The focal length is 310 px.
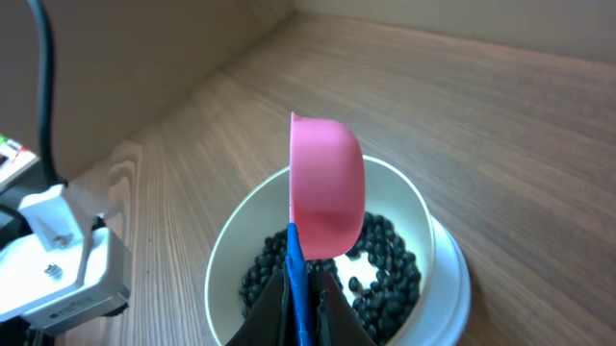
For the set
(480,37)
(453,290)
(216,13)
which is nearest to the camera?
(453,290)

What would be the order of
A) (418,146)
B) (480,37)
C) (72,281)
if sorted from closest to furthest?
(72,281) → (418,146) → (480,37)

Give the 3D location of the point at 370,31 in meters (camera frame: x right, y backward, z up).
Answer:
(0.125, -0.594, 0.269)

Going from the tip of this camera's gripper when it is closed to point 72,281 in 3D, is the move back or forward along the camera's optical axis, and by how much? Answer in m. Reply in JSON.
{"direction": "forward", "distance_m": 0.049}

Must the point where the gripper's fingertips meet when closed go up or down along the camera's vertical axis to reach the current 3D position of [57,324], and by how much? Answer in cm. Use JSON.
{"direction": "down", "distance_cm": 4.0}

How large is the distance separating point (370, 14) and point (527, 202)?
1.604ft

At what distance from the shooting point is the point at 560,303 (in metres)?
0.215

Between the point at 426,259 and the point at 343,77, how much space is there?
1.268ft

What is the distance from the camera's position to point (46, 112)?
0.159 meters

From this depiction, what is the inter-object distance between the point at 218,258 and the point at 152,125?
2.215 ft

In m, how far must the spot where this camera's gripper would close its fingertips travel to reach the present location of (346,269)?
0.172

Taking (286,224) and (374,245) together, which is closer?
(374,245)

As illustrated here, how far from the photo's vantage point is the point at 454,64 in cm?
42.2

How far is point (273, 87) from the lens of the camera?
24.64 inches

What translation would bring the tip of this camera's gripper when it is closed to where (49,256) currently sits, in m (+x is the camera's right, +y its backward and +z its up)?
(-0.130, -0.063, -0.008)

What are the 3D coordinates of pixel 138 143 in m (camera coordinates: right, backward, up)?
(-0.417, -0.777, 0.071)

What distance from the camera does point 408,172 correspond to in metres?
0.345

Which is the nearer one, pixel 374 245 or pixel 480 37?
pixel 374 245

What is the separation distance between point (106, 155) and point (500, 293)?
3.015 ft

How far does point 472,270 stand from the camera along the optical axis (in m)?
0.254

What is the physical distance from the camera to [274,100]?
1.939 feet

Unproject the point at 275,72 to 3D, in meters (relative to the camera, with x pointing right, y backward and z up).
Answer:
(-0.062, -0.670, 0.214)

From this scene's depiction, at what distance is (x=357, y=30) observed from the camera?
0.620m

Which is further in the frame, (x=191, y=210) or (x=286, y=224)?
(x=191, y=210)

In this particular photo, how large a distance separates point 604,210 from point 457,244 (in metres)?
0.111

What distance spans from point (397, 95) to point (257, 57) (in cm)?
45.7

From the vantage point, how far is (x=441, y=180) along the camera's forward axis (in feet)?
1.048
